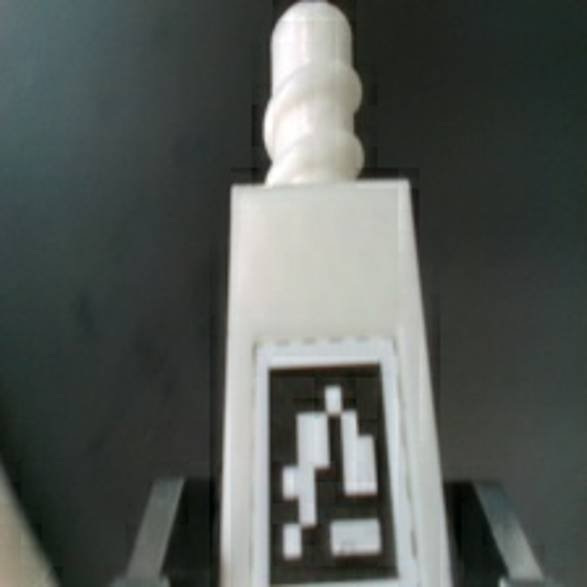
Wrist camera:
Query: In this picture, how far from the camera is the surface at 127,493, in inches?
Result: 7.5 in.
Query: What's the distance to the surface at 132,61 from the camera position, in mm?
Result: 177 mm.
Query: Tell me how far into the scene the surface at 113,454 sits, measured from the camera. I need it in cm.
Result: 18.9 cm.
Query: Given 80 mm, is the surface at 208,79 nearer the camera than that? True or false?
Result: False.
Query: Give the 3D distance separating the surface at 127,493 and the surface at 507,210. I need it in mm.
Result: 179 mm.
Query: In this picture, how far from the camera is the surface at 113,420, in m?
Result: 0.188 m.
